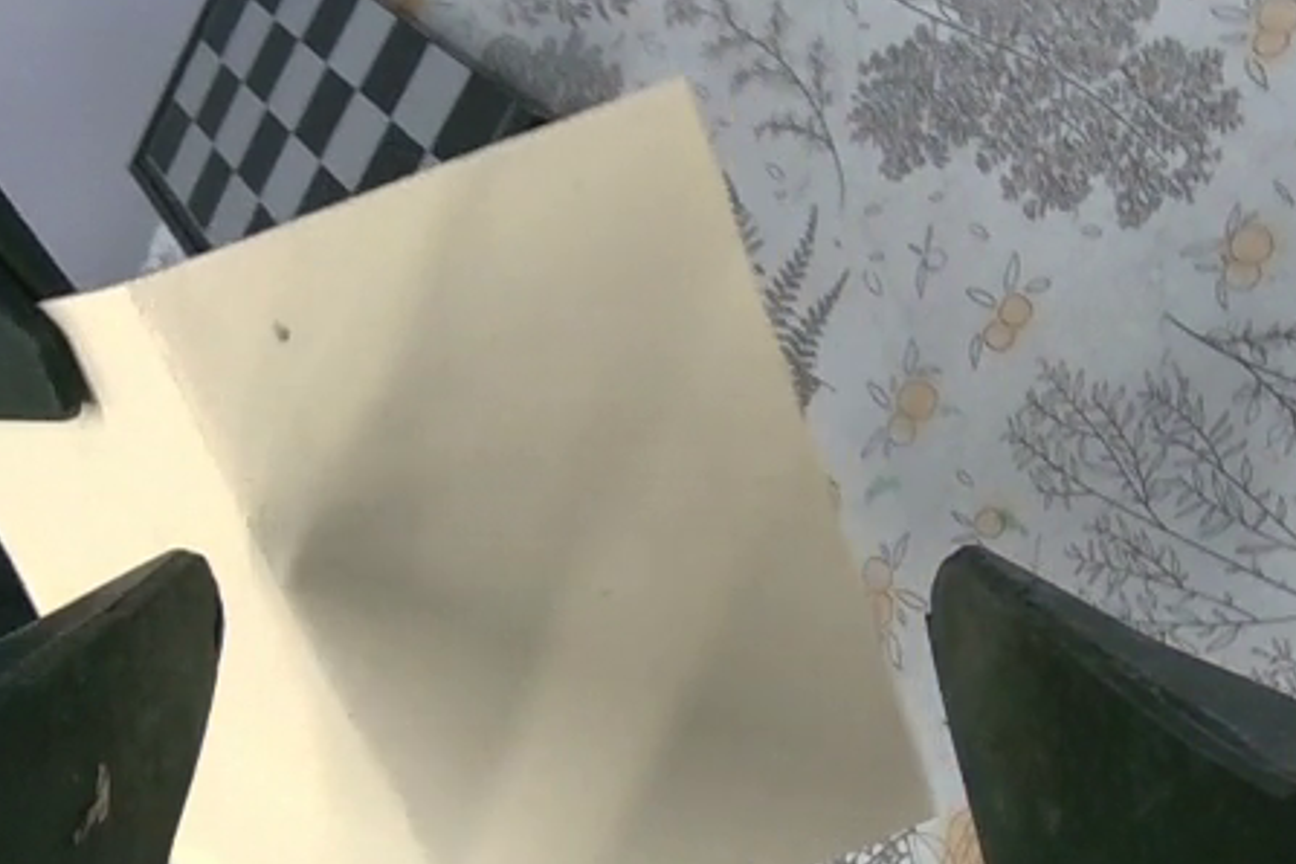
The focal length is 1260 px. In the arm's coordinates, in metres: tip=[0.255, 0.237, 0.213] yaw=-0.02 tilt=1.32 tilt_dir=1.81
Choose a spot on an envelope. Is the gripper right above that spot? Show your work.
Envelope: pixel (445, 407)
Where the gripper would land: (638, 582)
Error right in the picture: about -0.007 m
Error up in the picture: about 0.019 m
Picture right, in the arm's axes = (cos(yaw), sin(yaw)) = (cos(-0.02), sin(-0.02)) = (1.000, -0.020)
Picture up, in the arm's axes = (-sin(yaw), cos(yaw)) = (0.020, 1.000)
Move = error right * picture right + error up * picture up = -0.007 * (1.000, -0.020) + 0.019 * (0.020, 1.000) = (-0.007, 0.019) m
New position = tip + move = (0.255, 0.237) + (-0.007, 0.019) = (0.248, 0.256) m
Distance to move = sqrt((-0.007)^2 + 0.019^2) = 0.02025 m
Lined up (within 0.02 m)? 0.02025 >= 0.02, so no
